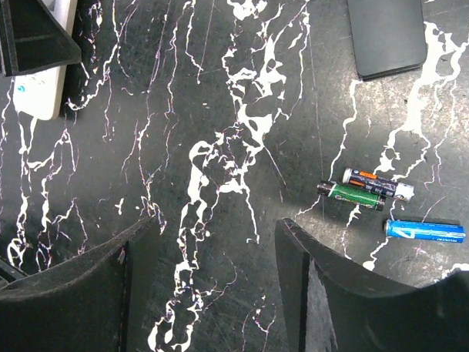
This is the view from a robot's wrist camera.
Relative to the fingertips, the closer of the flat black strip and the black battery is the black battery.
